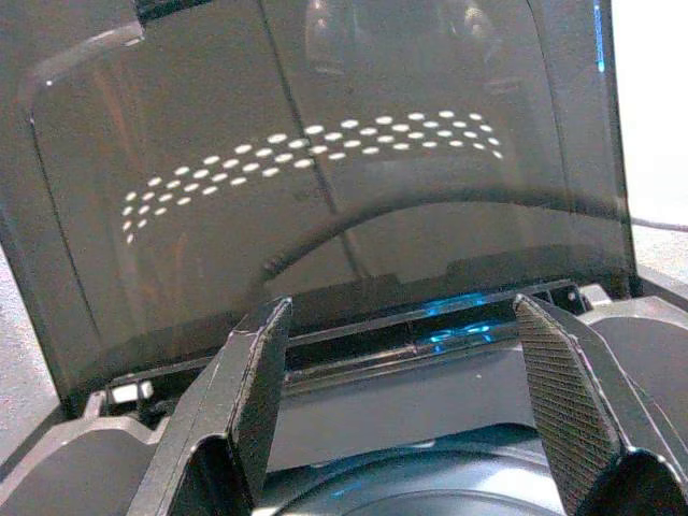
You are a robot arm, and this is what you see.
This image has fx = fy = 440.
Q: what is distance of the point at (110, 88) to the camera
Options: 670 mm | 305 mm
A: 305 mm
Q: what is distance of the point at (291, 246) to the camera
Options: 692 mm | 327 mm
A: 327 mm
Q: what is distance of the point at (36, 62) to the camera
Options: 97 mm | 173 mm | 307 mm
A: 307 mm
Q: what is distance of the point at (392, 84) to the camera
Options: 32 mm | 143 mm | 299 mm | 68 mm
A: 299 mm
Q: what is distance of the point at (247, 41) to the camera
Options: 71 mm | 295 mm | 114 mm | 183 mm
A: 295 mm
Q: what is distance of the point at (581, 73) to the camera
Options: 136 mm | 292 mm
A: 292 mm
